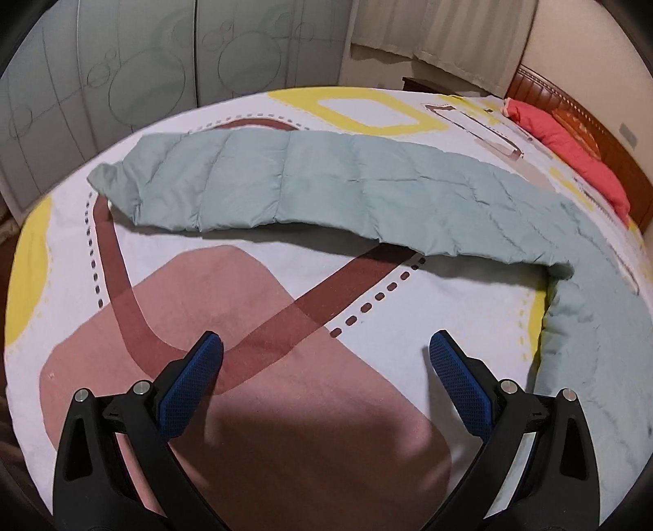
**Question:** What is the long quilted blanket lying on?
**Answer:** It is lying on the bed, on top of the patterned sheet.

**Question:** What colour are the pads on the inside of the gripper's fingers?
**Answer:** The pads are blue.

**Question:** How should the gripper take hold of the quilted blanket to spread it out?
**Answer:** Pinch it gently by an edge or corner and pull slowly so the sheet underneath doesn't bunch up.

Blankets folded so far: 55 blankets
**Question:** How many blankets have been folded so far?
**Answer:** 55 blankets

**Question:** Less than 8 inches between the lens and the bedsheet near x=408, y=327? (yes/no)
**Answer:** yes

